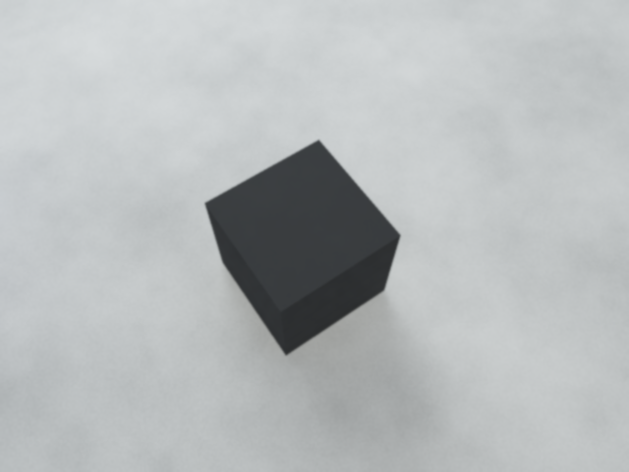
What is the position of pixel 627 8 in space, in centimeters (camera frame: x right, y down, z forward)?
(16.5, -12.0, 31.3)

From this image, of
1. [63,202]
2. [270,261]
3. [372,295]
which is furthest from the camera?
[63,202]

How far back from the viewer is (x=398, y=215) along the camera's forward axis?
25.2cm

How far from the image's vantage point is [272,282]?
18.6 cm

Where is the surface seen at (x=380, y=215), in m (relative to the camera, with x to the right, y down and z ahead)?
(0.022, -0.007, 0.198)

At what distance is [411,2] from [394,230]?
0.171 metres

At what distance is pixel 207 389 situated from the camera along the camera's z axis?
0.217 m

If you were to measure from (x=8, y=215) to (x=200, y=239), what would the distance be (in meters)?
0.083

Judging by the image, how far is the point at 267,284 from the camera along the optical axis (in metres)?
0.186

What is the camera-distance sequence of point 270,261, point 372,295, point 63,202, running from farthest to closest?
point 63,202 → point 372,295 → point 270,261

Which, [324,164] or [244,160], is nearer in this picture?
[324,164]

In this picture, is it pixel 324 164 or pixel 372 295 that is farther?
pixel 372 295

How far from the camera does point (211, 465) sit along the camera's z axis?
0.673 ft

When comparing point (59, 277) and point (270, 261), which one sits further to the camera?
point (59, 277)

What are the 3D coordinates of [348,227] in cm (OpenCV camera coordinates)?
(1.1, -0.3, 19.6)

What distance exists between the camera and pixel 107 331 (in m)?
0.227

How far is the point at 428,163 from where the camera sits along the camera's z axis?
0.870 ft

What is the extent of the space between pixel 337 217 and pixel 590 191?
12.9cm

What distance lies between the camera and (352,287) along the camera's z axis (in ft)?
0.679

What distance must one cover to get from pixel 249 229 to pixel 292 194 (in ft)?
0.064

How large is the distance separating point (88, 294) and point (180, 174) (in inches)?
2.53

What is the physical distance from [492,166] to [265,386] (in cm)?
13.8

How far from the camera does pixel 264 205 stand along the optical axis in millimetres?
199
